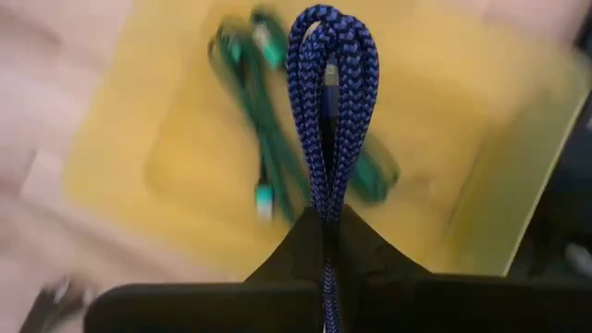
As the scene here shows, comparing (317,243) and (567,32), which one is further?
(567,32)

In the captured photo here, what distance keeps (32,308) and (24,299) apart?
0.013 meters

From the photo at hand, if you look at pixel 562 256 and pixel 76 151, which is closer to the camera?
pixel 562 256

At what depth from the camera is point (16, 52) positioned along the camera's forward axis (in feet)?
0.817

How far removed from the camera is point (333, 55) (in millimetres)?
84

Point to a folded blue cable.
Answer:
(326, 110)

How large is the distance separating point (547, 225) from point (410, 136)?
0.099m

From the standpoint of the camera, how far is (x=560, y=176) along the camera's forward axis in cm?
18.3

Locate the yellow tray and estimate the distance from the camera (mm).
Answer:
(121, 158), 242 mm

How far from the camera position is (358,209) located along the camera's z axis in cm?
22.8

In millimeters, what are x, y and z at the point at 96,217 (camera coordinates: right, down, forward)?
(-160, 40, 243)

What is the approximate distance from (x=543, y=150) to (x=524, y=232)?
0.185ft

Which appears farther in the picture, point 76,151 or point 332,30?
point 76,151

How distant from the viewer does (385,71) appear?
0.749 feet

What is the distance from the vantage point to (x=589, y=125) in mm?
210

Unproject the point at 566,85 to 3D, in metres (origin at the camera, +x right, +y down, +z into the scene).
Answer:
(0.198, -0.060, 0.216)

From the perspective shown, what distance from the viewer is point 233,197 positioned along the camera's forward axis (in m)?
0.235

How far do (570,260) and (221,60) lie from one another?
0.273m

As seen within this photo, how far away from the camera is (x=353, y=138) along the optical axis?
8.7cm
